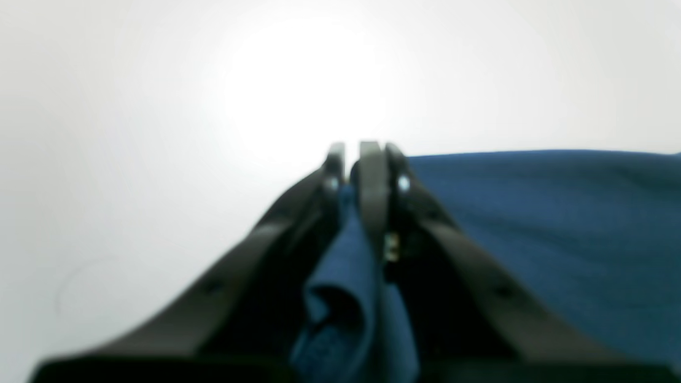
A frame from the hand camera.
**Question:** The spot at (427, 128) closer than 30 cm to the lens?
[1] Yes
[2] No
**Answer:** 1

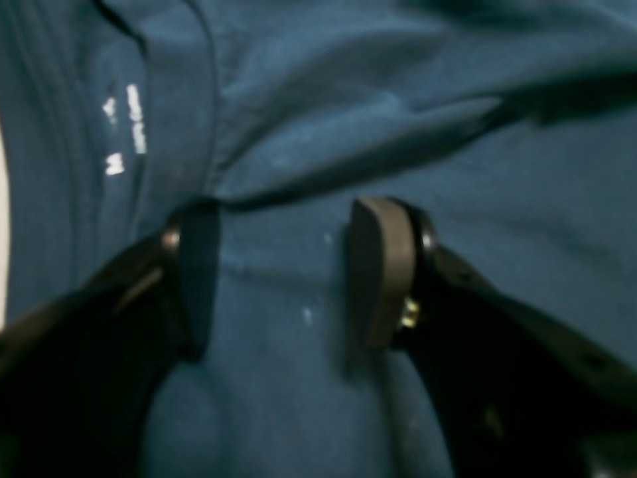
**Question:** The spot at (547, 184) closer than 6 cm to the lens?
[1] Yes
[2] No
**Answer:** 2

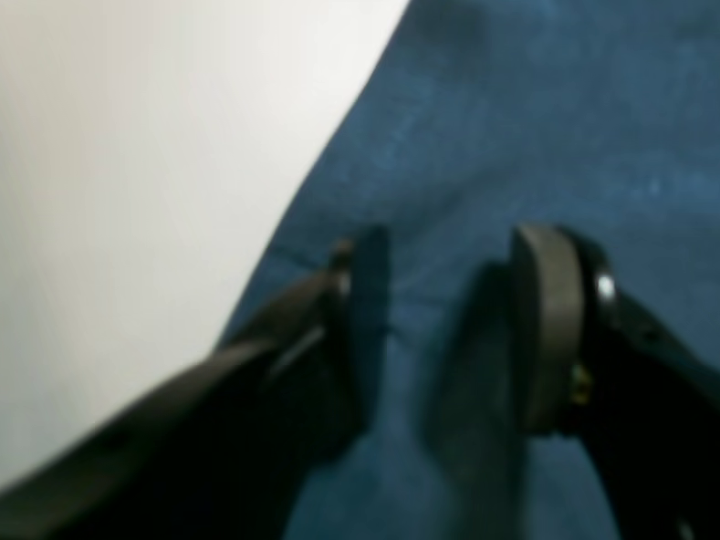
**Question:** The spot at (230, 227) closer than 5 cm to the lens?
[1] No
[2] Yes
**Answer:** 1

